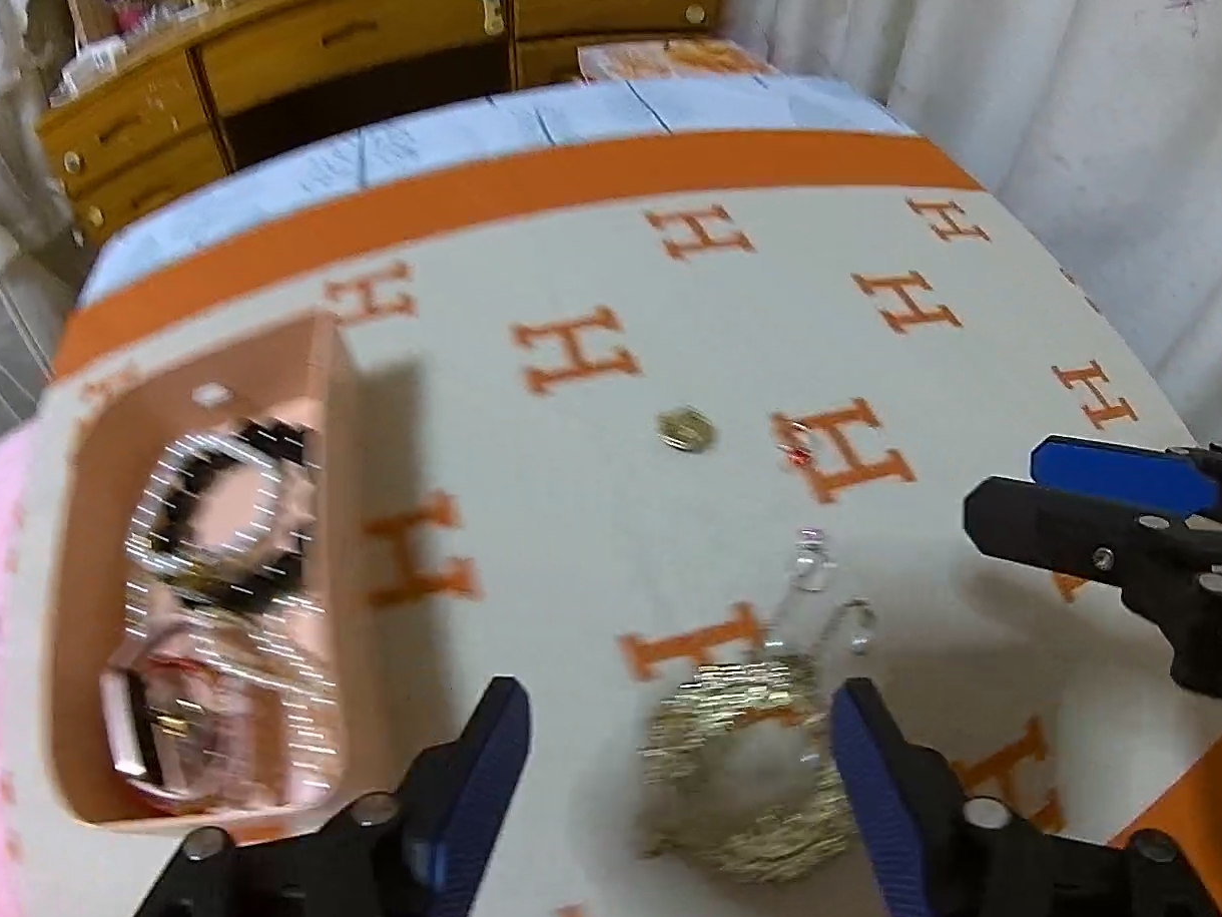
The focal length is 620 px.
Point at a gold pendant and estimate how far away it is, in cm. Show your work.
Position in the image: (685, 430)
Opposite edges: (656, 423), (718, 435)
Size in pixels = sqrt((718 - 656)**2 + (435 - 423)**2) = 63 px
Real size ~ 2.4 cm
Distance from the camera = focal length * real size / size in pixels = 620 * 2.4 / 63 = 23.6 cm
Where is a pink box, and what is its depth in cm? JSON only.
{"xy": [345, 498], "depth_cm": 18.7}
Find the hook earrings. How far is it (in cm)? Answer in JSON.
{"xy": [810, 563], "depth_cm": 21.6}
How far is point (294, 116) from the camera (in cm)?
67.8
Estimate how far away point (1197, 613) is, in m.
0.075
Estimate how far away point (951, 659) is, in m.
0.204
